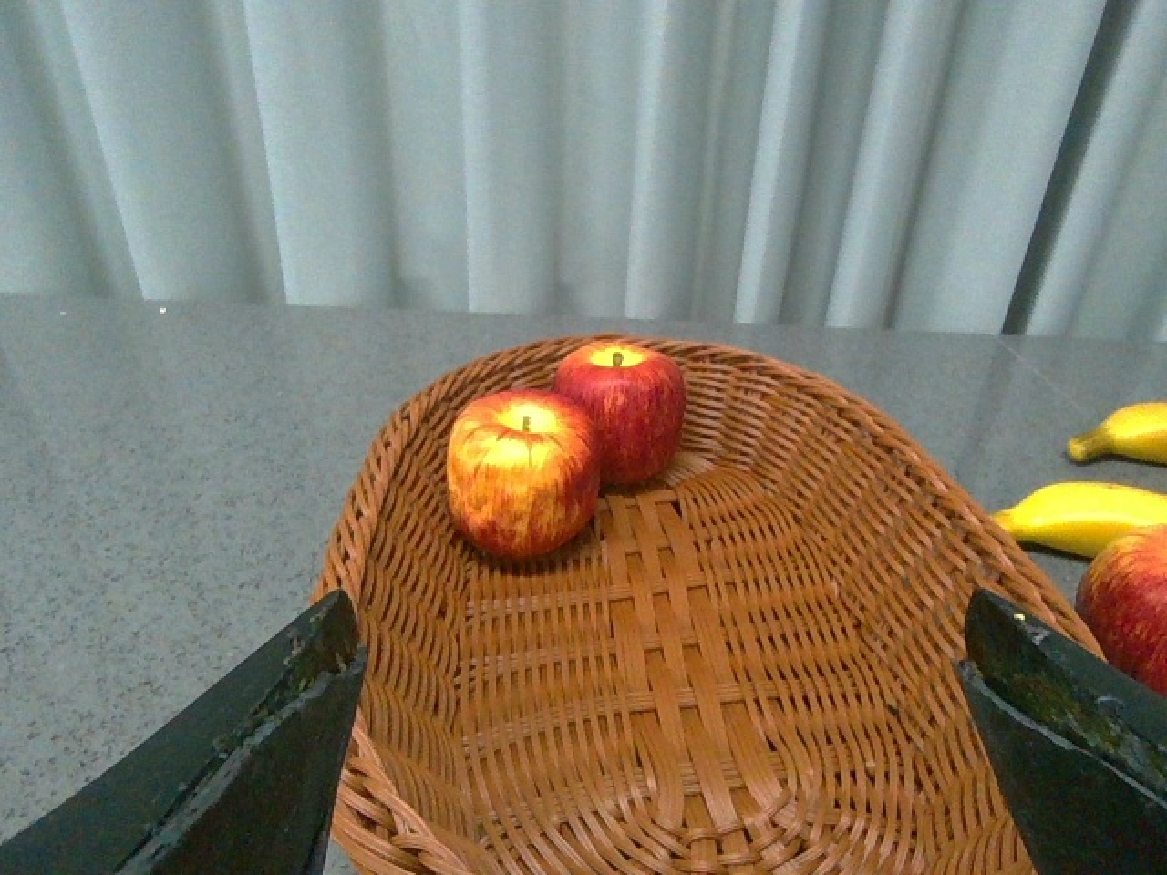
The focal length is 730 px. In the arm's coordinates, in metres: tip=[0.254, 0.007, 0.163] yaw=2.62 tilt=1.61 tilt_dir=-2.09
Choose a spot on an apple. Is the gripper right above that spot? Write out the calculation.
Apple: at (629, 387)
Going straight down, the gripper lands: below the picture
Offset right in the picture: about 0.017 m
Offset up in the picture: about 0.236 m
Picture right, in the arm's axes = (cos(yaw), sin(yaw)) = (cos(2.62), sin(2.62)) = (-0.867, 0.498)
Picture up, in the arm's axes = (-sin(yaw), cos(yaw)) = (-0.498, -0.867)
Move = offset right * picture right + offset up * picture up = 0.017 * (-0.867, 0.498) + 0.236 * (-0.498, -0.867) = (-0.132, -0.196) m
Target = tip + move = (0.254, 0.007) + (-0.132, -0.196) = (0.122, -0.189) m
Length of the move = sqrt((-0.132)^2 + (-0.196)^2) = 0.236 m
Lined up (within 0.02 m)? 0.236 >= 0.02, so no
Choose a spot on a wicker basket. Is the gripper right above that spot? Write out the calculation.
Wicker basket: at (715, 688)
Going straight down, the gripper lands: below the picture
Offset right in the picture: about 0.045 m
Offset up in the picture: about 0.116 m
Picture right, in the arm's axes = (cos(yaw), sin(yaw)) = (cos(2.62), sin(2.62)) = (-0.867, 0.498)
Picture up, in the arm's axes = (-sin(yaw), cos(yaw)) = (-0.498, -0.867)
Move = offset right * picture right + offset up * picture up = 0.045 * (-0.867, 0.498) + 0.116 * (-0.498, -0.867) = (-0.097, -0.078) m
Target = tip + move = (0.254, 0.007) + (-0.097, -0.078) = (0.157, -0.071) m
Length of the move = sqrt((-0.097)^2 + (-0.078)^2) = 0.124 m
Lined up (within 0.02 m)? 0.124 >= 0.02, so no
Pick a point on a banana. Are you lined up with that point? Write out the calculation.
Banana: at (1076, 518)
Going straight down, the gripper lands: below the picture
Offset right in the picture: about 0.238 m
Offset up in the picture: about 0.216 m
Picture right, in the arm's axes = (cos(yaw), sin(yaw)) = (cos(2.62), sin(2.62)) = (-0.867, 0.498)
Picture up, in the arm's axes = (-sin(yaw), cos(yaw)) = (-0.498, -0.867)
Move = offset right * picture right + offset up * picture up = 0.238 * (-0.867, 0.498) + 0.216 * (-0.498, -0.867) = (-0.314, -0.069) m
Target = tip + move = (0.254, 0.007) + (-0.314, -0.069) = (-0.060, -0.062) m
Length of the move = sqrt((-0.314)^2 + (-0.069)^2) = 0.321 m
Lined up (within 0.02 m)? 0.321 >= 0.02, so no
